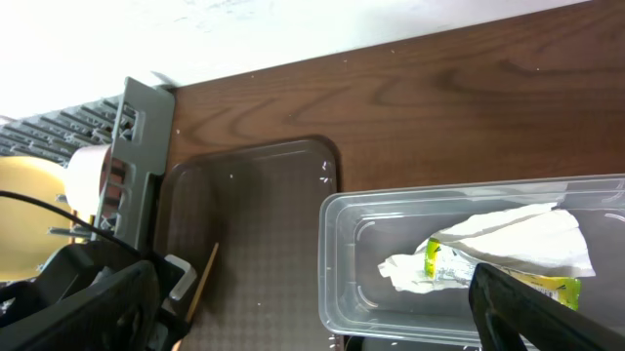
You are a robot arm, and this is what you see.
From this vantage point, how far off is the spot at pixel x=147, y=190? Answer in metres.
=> Roughly 0.516 metres.
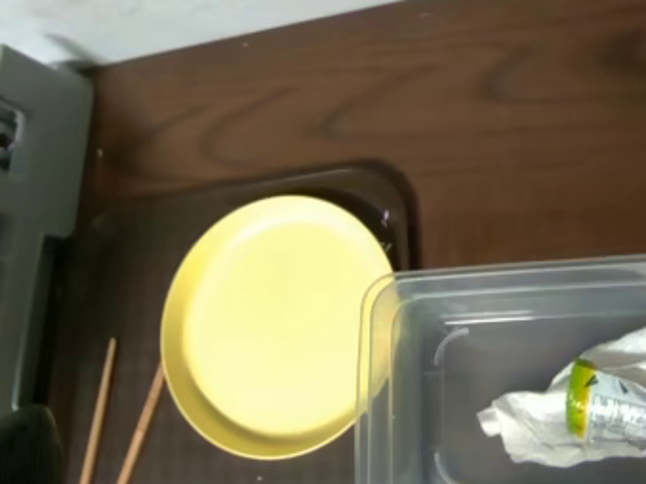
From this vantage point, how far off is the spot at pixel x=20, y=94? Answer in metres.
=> Roughly 0.530 metres.
